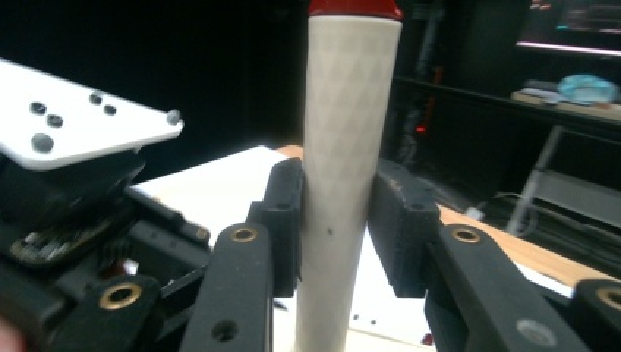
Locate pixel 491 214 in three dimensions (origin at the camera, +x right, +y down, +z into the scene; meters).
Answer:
(0.953, 0.198, 1.653)

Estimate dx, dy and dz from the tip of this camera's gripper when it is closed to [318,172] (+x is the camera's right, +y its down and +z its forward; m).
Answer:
(-0.006, -0.010, -0.020)

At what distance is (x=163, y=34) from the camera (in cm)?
95.7

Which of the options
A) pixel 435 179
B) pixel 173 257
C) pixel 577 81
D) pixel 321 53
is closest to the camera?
pixel 321 53

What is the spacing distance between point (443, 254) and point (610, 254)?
6.421ft

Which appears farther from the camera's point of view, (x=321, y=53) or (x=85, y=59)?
(x=85, y=59)

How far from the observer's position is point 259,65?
1277 millimetres

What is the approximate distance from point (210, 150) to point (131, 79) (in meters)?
0.372

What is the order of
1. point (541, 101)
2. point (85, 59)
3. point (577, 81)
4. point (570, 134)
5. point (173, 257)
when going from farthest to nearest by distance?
point (570, 134) > point (577, 81) > point (541, 101) > point (85, 59) > point (173, 257)

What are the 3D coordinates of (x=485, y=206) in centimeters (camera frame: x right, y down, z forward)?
(93.6, 15.4, 167.8)

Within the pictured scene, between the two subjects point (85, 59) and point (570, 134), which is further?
point (570, 134)

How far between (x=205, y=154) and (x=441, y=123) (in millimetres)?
1358

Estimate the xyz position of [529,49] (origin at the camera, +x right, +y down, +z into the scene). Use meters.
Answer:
(1.040, -0.603, 1.488)

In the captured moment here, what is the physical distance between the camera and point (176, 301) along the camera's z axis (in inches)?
2.70

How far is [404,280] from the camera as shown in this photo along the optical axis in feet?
0.267

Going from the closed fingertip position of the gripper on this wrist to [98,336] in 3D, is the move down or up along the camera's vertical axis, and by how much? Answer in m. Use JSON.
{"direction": "down", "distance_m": 0.018}

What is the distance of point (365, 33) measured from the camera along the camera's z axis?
76 mm

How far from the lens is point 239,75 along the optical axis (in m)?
1.220

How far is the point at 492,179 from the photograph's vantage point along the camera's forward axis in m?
1.657

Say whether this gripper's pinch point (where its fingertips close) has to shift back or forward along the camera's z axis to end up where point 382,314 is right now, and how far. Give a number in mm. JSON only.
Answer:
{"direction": "forward", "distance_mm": 212}

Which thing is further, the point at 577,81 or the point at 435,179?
the point at 435,179

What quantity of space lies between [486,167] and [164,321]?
188.4 centimetres

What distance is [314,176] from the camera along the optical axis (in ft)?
0.309

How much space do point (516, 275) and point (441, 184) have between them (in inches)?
79.18

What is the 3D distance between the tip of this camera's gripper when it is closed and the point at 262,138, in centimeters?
132.5

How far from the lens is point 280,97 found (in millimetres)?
1417
